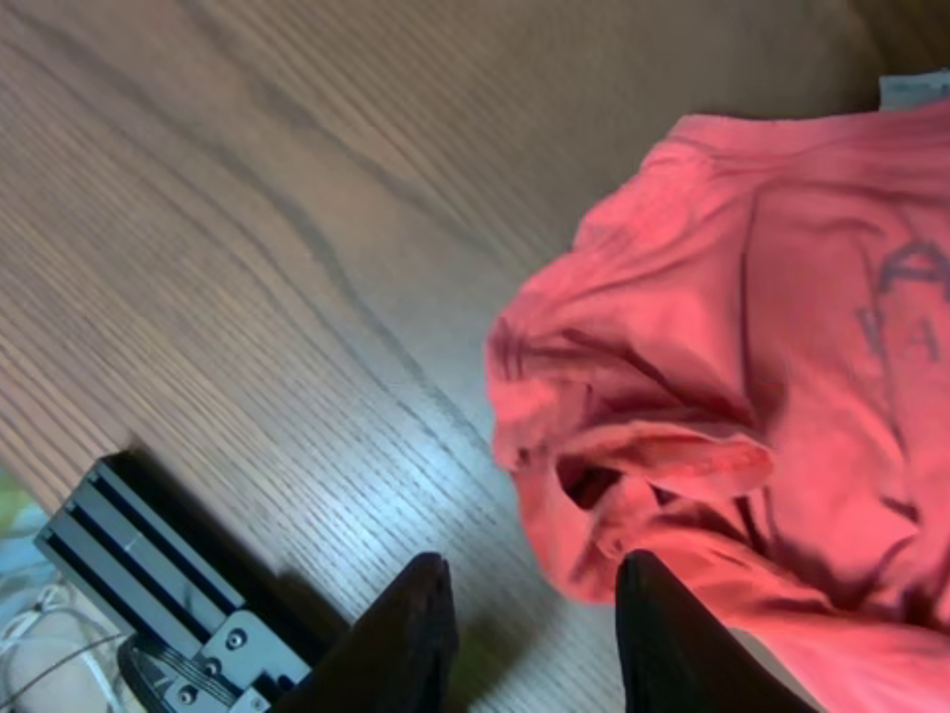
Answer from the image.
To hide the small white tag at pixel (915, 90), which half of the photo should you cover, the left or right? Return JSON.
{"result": "right"}
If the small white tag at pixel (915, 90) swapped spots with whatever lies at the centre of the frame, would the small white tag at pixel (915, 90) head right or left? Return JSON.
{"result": "left"}
